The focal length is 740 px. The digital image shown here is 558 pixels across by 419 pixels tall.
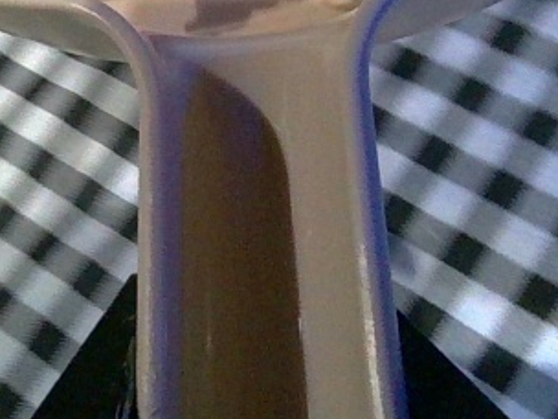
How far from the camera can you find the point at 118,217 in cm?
22.4

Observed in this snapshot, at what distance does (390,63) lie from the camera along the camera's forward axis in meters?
0.228

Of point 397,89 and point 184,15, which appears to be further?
point 397,89

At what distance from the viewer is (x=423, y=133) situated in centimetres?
21.9

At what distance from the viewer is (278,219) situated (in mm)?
97

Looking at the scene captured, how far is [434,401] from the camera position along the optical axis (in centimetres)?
8.4

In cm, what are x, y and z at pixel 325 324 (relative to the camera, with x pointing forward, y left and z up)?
(8.6, -0.5, -1.3)

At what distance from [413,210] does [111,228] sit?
9.0 cm

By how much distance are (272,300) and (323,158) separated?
0.019m

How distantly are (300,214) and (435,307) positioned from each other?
117 mm

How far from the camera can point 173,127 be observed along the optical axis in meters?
0.091

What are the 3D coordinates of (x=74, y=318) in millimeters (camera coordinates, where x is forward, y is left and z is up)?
(214, 61, -32)

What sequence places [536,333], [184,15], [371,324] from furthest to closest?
[536,333]
[184,15]
[371,324]

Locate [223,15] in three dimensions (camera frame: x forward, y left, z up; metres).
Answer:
(0.158, 0.012, 0.043)

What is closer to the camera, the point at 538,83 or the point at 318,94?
the point at 318,94

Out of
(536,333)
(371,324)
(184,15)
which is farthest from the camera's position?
(536,333)

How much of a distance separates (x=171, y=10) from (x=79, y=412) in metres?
0.108

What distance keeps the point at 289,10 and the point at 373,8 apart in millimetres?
73

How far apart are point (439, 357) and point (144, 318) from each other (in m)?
0.035

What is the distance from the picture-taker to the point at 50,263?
0.728 feet

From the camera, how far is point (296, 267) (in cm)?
9.3

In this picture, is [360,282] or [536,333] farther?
[536,333]

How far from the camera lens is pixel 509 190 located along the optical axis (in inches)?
8.27
